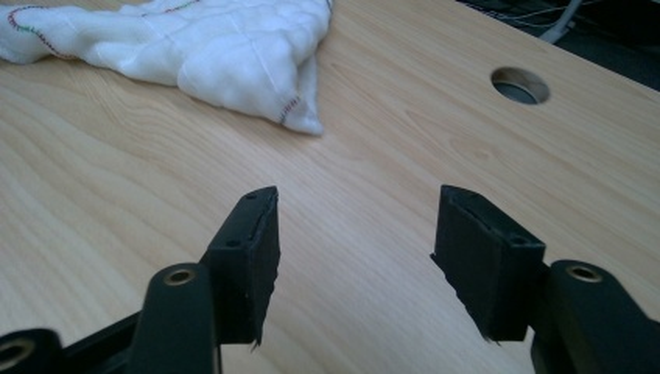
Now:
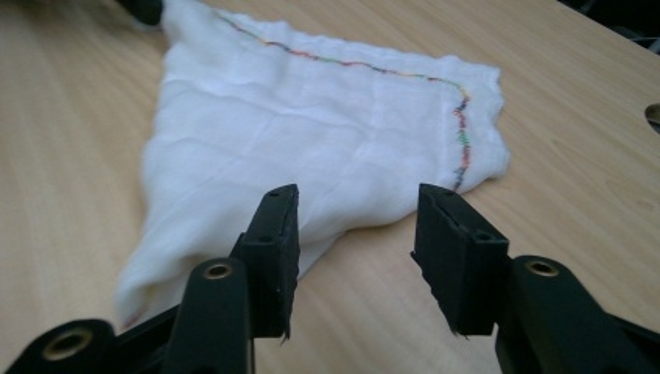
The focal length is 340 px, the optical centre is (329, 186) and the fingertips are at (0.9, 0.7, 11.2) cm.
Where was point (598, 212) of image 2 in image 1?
[440, 168]
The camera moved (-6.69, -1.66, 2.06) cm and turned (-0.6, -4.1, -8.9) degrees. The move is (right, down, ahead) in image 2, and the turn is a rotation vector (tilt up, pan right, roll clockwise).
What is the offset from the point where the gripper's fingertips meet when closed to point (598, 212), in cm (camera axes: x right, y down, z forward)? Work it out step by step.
In image 1: (440, 168)
Lens distortion: small
With the camera's turn undone = (440, 168) rotated by (0.6, 4.1, 8.9) degrees = (469, 184)
Parallax in x = 469 - 598 = -129 px
Pixels from centre = 469 - 329 = 140 px
Depth = (focal length * move right - pixels from centre * move ahead) / parallax = (340 * (-6.69) - 140 * 2.06) / (-129) = (-2274.6 - 288.4) / (-129) = -2563 / (-129) = 19.9 cm
Right of the camera: about 16.0 cm
Down from the camera: about 1.5 cm
Offset = (right, down, depth) - fingertips = (16.0, 1.5, 19.9) - (0.9, 0.7, 11.2) = (15.1, 0.8, 8.7) cm
If I closed now, would that point be between the fingertips? no
